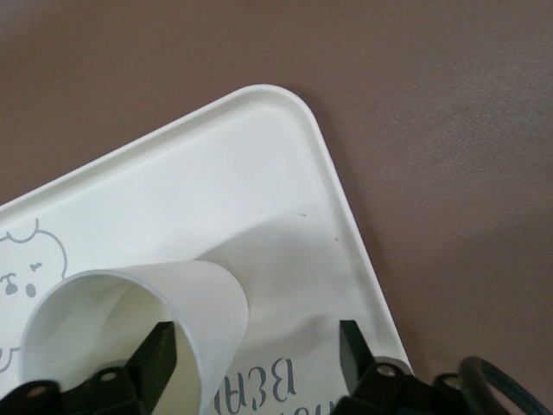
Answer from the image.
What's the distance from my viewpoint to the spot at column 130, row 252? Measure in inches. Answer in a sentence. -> The spot at column 130, row 252 has a depth from the camera of 8.4 inches.
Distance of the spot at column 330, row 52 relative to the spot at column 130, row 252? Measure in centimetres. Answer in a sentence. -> The distance separating the spot at column 130, row 252 and the spot at column 330, row 52 is roughly 17.1 centimetres.
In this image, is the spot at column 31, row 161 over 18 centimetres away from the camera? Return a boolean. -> True
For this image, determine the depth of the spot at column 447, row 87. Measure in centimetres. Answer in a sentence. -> The spot at column 447, row 87 sits 17.3 centimetres from the camera.
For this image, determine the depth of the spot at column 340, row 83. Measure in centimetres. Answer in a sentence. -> Looking through the camera, the spot at column 340, row 83 is about 18.5 centimetres away.
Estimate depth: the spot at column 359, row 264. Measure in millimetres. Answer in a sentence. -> The spot at column 359, row 264 lies at roughly 182 millimetres from the camera.
